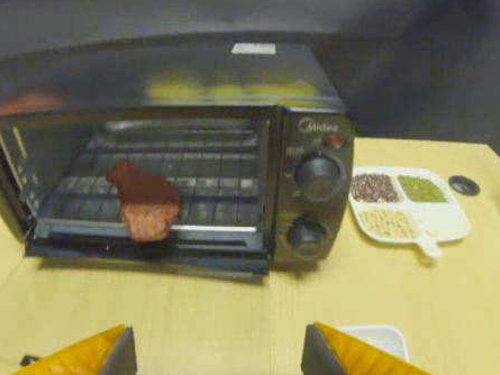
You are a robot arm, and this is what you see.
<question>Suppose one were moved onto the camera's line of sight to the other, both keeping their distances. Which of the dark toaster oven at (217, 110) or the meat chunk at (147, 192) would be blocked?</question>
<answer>The meat chunk</answer>
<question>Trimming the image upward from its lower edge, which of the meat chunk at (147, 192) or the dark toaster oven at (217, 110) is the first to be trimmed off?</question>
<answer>The meat chunk</answer>
